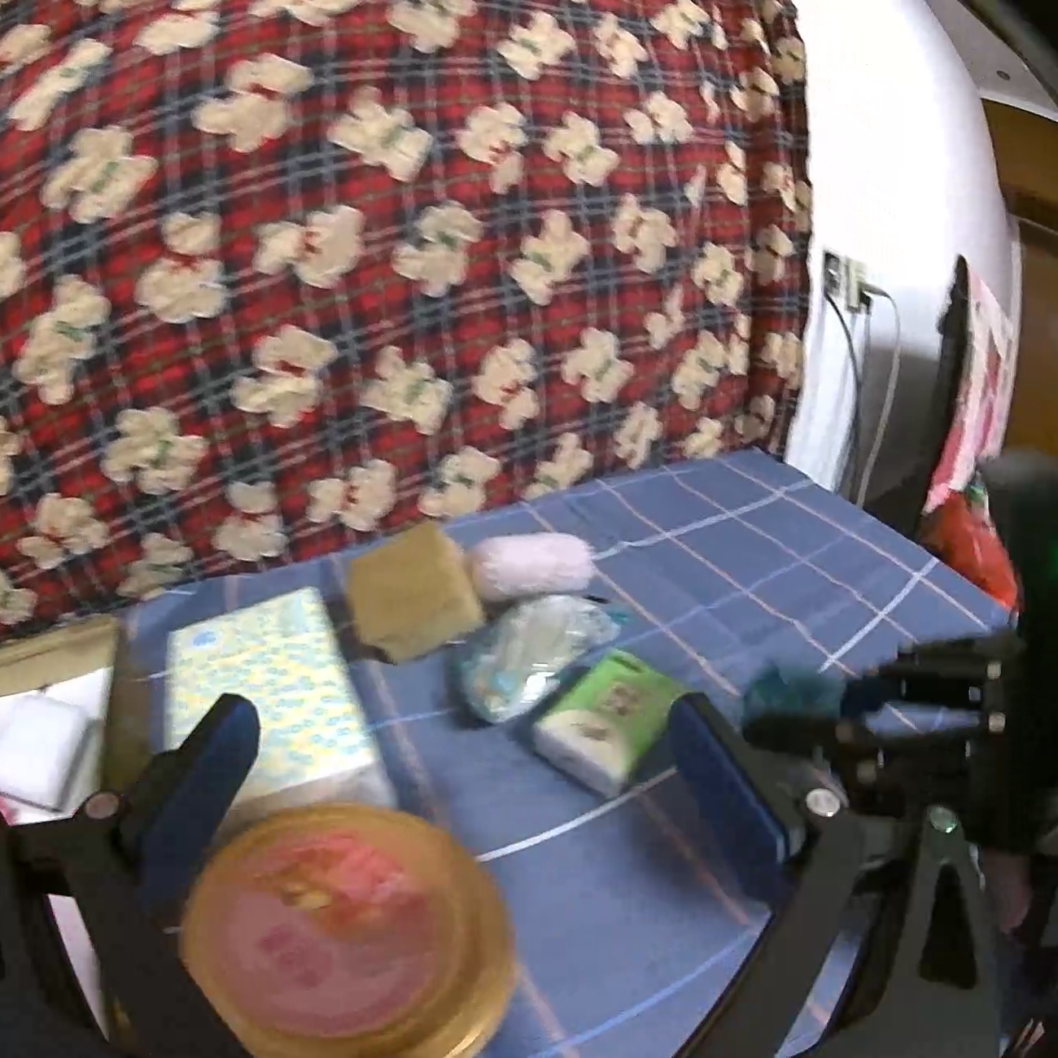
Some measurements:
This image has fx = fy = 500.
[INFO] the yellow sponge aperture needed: 7.0 cm
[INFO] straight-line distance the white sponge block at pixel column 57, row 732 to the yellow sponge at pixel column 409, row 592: 20.6 cm
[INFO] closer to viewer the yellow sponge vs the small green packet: the small green packet
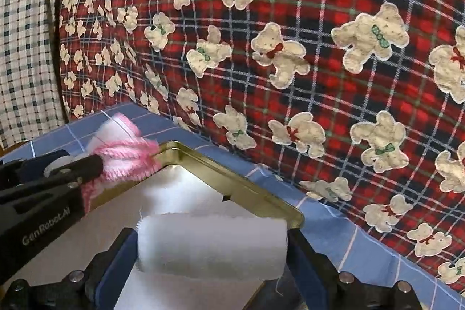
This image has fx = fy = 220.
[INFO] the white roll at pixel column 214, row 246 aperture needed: 3.3 cm
